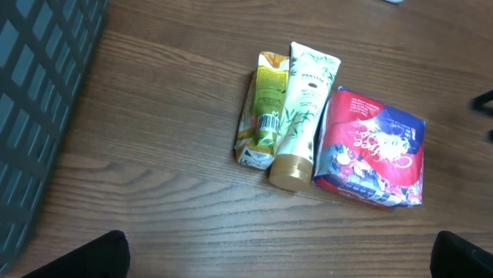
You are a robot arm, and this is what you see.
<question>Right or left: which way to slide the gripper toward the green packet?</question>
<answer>left</answer>
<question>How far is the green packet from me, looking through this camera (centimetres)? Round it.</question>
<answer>31 centimetres</answer>
